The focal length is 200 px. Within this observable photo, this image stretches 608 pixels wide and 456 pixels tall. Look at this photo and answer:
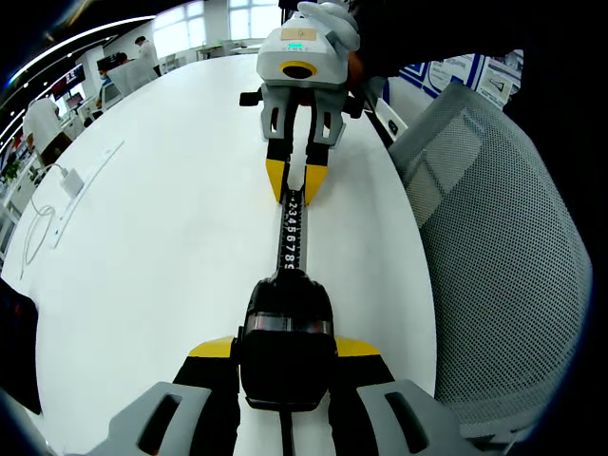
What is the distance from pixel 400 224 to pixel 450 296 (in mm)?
109

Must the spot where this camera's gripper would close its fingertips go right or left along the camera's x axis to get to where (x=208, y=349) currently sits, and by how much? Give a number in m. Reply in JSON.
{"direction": "left", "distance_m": 0.045}

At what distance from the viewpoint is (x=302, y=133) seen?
1.018ft

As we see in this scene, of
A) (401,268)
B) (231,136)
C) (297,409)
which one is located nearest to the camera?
(297,409)

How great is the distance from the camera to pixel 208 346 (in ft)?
0.28

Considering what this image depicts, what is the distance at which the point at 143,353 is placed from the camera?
0.13m

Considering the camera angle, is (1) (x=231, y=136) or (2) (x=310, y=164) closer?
(2) (x=310, y=164)

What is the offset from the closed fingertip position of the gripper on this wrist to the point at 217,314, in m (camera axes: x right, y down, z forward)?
(-0.071, 0.006, 0.044)

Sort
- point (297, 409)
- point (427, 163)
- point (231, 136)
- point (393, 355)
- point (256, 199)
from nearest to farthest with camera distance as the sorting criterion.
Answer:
point (297, 409) < point (393, 355) < point (256, 199) < point (427, 163) < point (231, 136)

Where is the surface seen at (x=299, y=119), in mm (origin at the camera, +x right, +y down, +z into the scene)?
(11, -236, 340)

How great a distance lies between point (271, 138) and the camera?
0.19 m

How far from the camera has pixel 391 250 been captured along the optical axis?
0.20 m

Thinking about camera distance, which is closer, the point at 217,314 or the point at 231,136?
the point at 217,314

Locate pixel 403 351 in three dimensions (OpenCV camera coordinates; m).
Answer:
(0.102, 0.103, 0.149)

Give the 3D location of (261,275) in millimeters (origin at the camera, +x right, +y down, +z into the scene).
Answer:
(-30, 32, 181)

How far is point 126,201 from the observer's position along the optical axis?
0.22 metres

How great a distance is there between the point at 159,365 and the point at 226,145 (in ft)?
1.00

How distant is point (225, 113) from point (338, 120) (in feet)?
1.00

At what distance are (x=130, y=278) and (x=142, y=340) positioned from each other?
0.229ft

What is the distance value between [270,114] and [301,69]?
0.224 feet

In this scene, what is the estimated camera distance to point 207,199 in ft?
0.73

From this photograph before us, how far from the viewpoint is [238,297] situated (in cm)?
16.9

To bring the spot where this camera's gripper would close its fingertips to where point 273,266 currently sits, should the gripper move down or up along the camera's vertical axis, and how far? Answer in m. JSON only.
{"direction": "up", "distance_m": 0.035}

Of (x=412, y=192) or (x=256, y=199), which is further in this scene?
(x=412, y=192)

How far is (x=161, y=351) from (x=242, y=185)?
0.20 meters

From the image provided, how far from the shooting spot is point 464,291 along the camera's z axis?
16.2cm

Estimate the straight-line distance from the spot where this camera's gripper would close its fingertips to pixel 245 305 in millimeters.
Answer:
68
